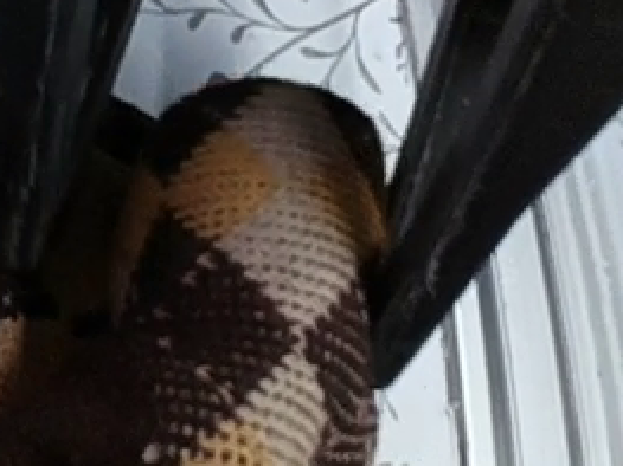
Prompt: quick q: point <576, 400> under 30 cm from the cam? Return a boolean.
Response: true

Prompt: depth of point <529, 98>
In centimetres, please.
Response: 8.8 cm

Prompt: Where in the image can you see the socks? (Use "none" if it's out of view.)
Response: <259, 244>

